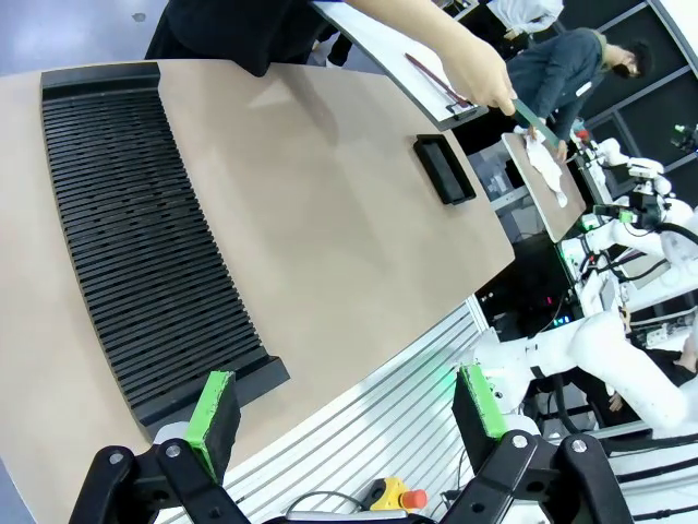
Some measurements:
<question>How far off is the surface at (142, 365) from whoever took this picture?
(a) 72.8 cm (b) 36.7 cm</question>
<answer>(b)</answer>
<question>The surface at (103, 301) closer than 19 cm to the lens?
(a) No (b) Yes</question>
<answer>(a)</answer>
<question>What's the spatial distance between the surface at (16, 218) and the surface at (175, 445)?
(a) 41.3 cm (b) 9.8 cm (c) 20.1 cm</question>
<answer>(a)</answer>
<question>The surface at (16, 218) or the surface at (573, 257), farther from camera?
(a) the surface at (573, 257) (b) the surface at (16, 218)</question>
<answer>(a)</answer>
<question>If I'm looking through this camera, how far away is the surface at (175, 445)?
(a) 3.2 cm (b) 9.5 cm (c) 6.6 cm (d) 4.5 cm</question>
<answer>(b)</answer>
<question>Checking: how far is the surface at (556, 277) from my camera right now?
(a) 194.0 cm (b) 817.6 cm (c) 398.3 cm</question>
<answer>(a)</answer>
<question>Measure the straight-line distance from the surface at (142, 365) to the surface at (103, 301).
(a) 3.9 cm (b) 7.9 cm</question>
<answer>(b)</answer>
